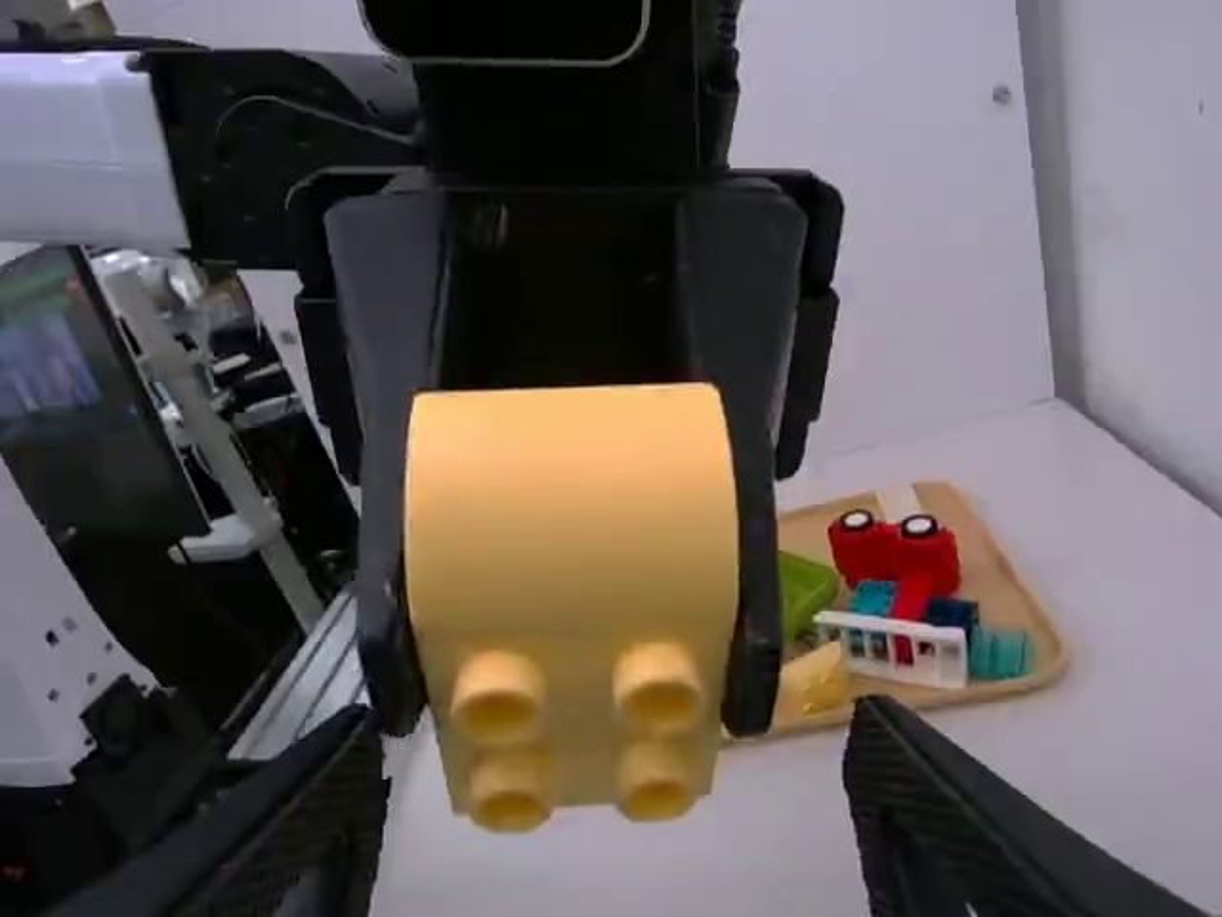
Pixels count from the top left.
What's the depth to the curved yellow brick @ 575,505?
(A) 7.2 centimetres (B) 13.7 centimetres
A

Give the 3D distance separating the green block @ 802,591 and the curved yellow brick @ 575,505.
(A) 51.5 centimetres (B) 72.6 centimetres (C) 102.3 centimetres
A

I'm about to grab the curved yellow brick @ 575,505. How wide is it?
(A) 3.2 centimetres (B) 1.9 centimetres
A

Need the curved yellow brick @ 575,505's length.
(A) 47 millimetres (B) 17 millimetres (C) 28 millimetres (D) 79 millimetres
A

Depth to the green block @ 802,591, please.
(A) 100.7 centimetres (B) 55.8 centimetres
B

